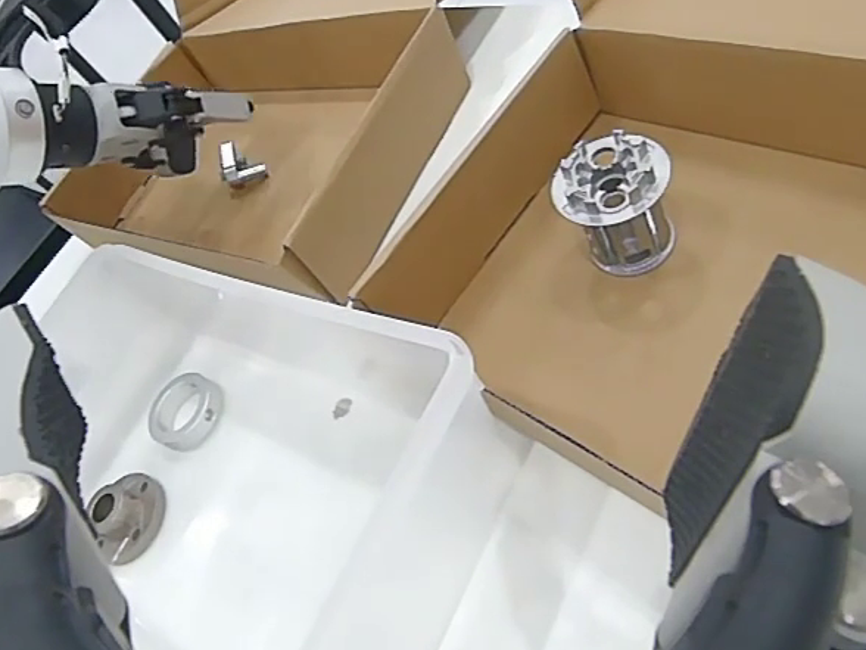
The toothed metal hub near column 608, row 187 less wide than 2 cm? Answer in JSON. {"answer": false}
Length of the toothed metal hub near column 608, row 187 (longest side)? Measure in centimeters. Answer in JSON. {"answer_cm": 7.4}
